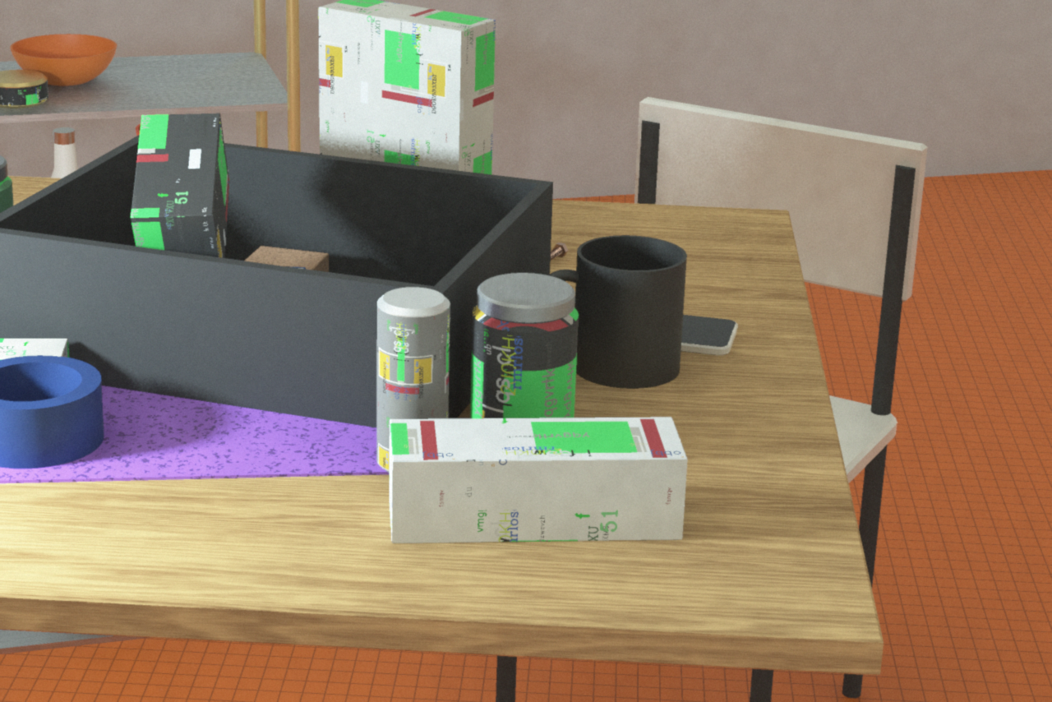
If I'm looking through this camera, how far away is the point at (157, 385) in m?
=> About 1.65 m.
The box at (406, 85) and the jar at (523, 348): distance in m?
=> About 0.55 m.
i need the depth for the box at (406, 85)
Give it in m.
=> About 2.01 m.
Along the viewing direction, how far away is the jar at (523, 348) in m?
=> About 1.54 m.
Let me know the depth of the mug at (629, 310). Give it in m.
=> About 1.67 m.
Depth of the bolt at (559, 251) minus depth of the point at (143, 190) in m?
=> About 0.36 m.
